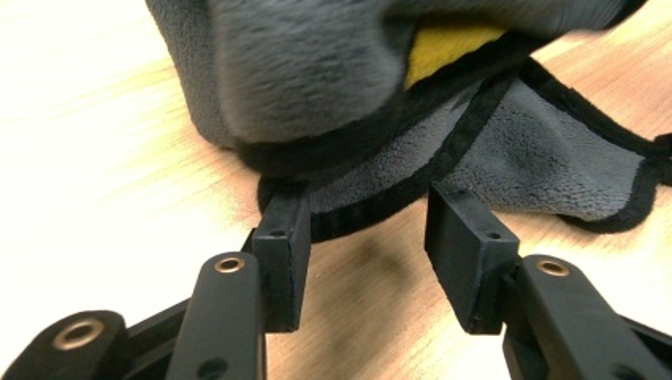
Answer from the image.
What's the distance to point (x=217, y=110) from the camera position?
roughly 11.7 cm
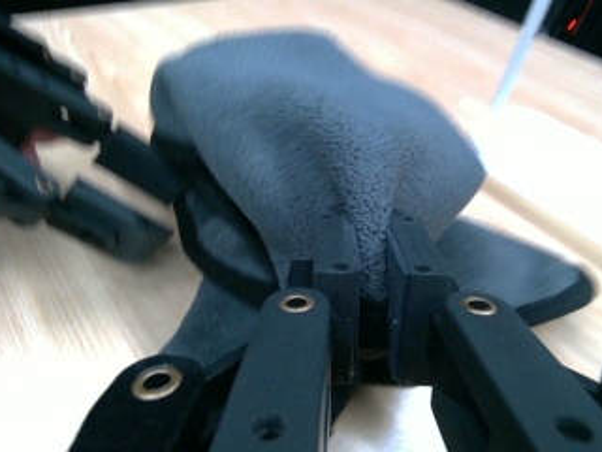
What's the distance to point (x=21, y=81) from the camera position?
roughly 16.9 cm
